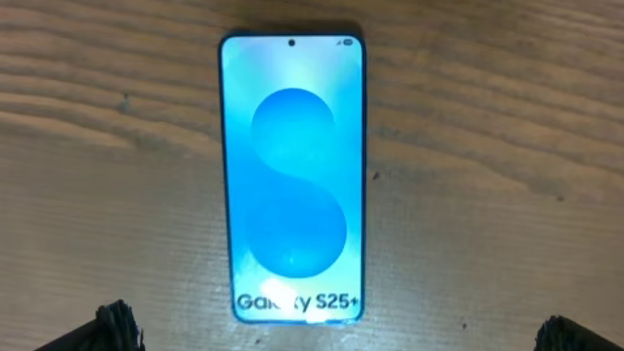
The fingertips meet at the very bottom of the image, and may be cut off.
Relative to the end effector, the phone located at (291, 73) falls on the left.
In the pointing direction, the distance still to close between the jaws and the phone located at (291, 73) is 14.7 cm.
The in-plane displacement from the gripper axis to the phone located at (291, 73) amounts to 2.3 cm left and 3.1 cm up.
